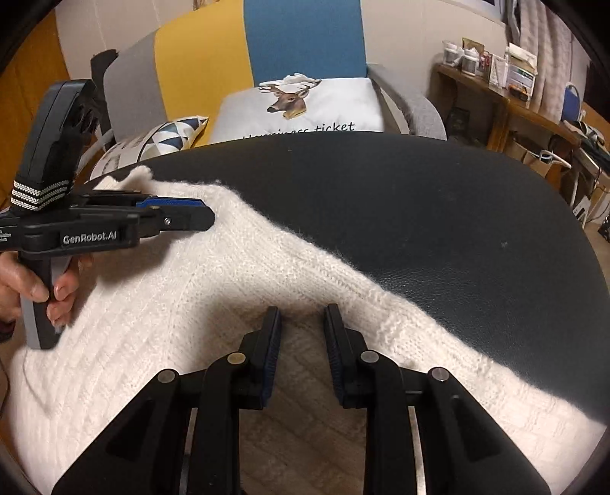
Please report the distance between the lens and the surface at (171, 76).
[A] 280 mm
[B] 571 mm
B
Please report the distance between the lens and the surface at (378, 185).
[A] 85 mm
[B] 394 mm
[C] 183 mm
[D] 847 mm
C
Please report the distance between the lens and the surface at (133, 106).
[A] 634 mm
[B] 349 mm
A
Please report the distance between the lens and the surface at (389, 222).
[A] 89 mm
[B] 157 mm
B
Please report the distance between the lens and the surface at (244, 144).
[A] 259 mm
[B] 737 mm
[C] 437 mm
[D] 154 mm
A
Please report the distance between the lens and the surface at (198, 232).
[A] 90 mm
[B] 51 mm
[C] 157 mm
C
